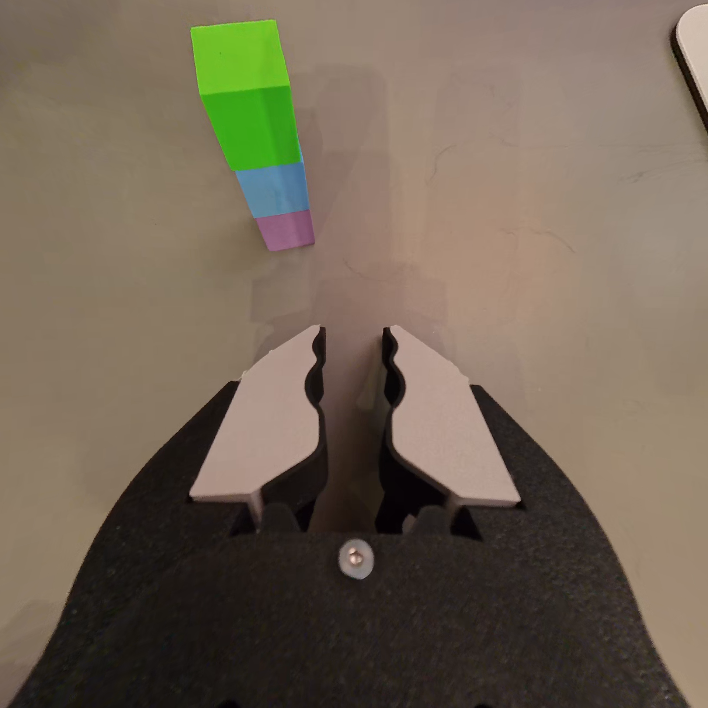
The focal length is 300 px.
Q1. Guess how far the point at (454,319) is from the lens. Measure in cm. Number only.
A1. 15.2

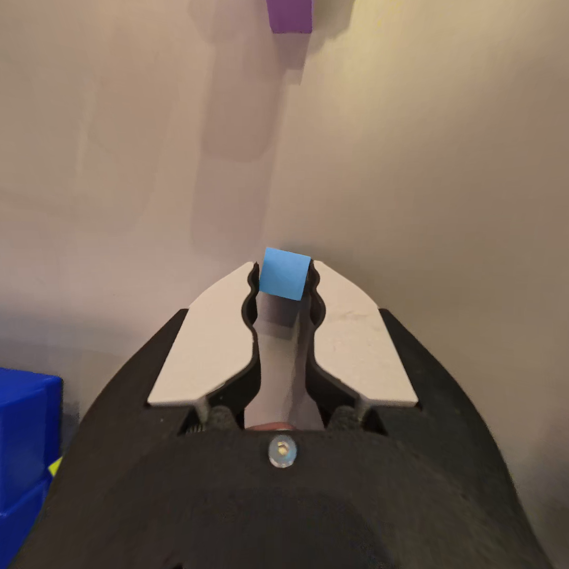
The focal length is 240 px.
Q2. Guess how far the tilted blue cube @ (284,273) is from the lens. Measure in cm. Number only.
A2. 13.0

